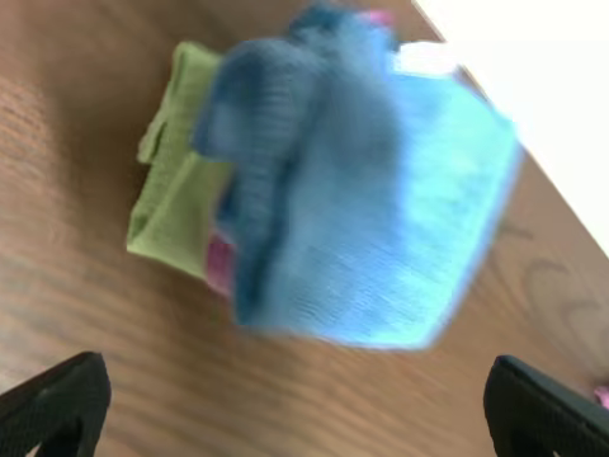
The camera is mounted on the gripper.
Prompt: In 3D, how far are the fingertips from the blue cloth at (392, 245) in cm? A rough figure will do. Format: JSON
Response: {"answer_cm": 6}

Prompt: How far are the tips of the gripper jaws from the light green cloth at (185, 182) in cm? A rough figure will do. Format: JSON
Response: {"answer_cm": 12}

